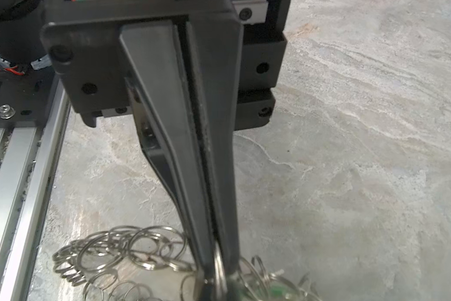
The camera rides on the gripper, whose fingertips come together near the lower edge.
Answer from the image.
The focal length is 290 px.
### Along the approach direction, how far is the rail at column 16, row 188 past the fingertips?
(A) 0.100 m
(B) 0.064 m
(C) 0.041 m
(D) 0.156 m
(D) 0.156 m

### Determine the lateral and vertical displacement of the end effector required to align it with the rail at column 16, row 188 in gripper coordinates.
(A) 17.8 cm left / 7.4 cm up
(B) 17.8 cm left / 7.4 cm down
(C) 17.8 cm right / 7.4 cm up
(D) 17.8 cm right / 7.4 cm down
(B) 17.8 cm left / 7.4 cm down

